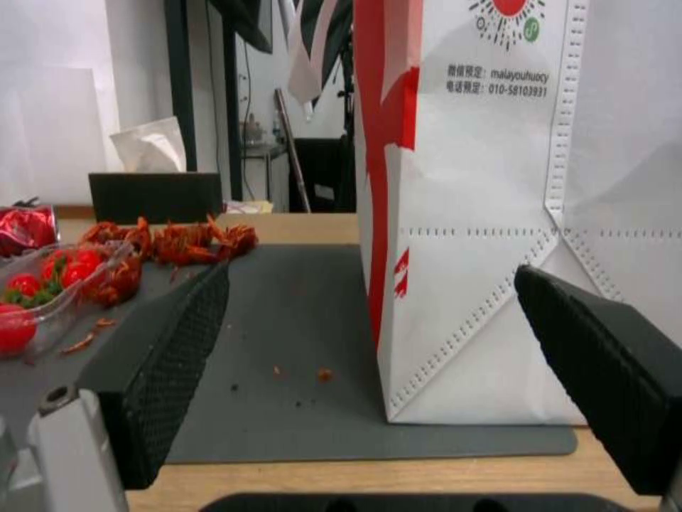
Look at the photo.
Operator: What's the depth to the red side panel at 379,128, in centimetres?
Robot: 21.9
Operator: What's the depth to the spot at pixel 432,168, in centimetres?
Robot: 17.7
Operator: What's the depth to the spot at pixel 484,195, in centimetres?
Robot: 17.9
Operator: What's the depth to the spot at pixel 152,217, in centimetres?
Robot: 69.7
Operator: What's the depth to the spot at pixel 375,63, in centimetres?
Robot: 22.4
